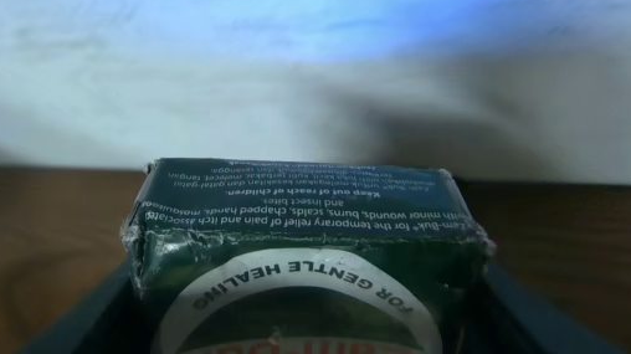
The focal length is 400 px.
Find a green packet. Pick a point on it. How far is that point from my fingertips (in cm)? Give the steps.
Where the fingertips would meet: at (285, 276), depth: about 9.5 cm
Green packet: at (304, 258), depth: about 6.6 cm
Ahead = object depth - fingertip depth = 6.6 - 9.5 = -2.9 cm
Right of the fingertips: about 0.3 cm
Down from the fingertips: about -1.4 cm
Distance = sqrt(ahead^2 + right^2 + down^2) = sqrt((-2.9)^2 + 0.3^2 + (-1.4)^2) = 3.2 cm
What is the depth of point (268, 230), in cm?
6.6
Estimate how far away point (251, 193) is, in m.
0.075
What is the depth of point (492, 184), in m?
0.254
